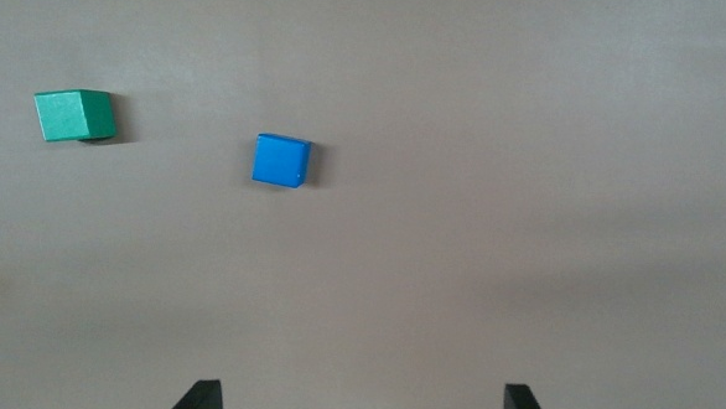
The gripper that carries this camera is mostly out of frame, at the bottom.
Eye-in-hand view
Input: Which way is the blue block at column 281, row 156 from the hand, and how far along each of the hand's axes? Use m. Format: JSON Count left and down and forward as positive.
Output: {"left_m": 0.109, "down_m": -0.087, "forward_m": 0.351}
